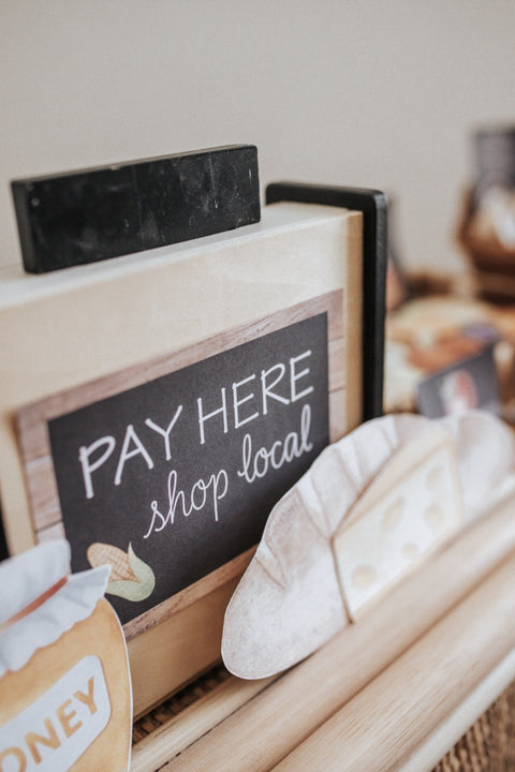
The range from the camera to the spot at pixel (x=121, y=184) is 39.2 cm.
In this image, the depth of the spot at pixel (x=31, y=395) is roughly 37.2 cm.
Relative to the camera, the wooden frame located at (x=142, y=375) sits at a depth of 40.3 cm.
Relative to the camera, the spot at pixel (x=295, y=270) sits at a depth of 44.8 cm.
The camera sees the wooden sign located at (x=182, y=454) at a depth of 43.0 cm.
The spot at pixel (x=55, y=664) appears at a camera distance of 39.3 cm.
